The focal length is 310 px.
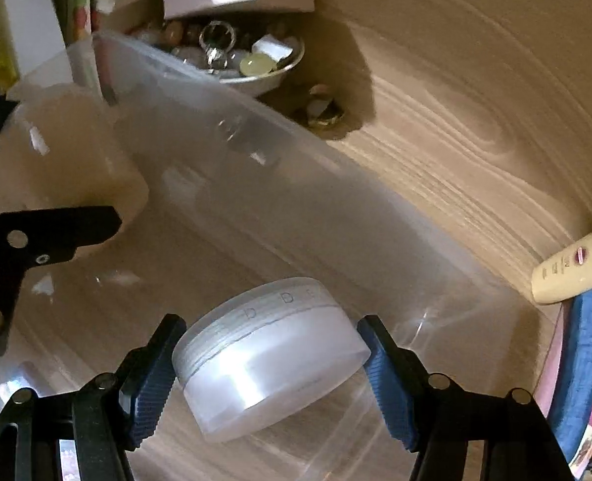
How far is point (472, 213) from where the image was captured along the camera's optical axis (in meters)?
0.223

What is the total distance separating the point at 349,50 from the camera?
187 mm

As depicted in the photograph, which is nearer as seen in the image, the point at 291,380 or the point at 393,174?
the point at 291,380

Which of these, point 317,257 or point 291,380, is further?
point 317,257

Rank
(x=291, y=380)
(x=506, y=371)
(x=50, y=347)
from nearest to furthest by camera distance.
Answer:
(x=291, y=380) < (x=50, y=347) < (x=506, y=371)

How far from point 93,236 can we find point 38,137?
44 millimetres

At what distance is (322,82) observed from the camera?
21.7 cm

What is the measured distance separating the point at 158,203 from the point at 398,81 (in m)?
0.182

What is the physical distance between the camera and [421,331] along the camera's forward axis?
14.8 centimetres

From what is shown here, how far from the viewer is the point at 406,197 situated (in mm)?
211

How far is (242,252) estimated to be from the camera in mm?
163

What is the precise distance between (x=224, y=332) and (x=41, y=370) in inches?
4.86

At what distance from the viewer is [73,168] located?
0.089m

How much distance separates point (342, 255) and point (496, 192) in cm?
16.1

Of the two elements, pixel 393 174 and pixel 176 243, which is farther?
pixel 393 174

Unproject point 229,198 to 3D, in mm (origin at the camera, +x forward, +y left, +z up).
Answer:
(174, 39, 25)

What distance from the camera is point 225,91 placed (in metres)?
0.114

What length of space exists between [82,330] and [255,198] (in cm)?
11.7

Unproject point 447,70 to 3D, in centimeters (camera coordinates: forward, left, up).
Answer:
(16.4, -10.4, 11.3)

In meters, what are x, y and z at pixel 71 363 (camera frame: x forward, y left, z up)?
(0.116, 0.113, -0.064)

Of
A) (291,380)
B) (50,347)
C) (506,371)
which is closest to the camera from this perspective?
(291,380)

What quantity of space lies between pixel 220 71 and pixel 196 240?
96 millimetres

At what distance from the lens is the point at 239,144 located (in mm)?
133
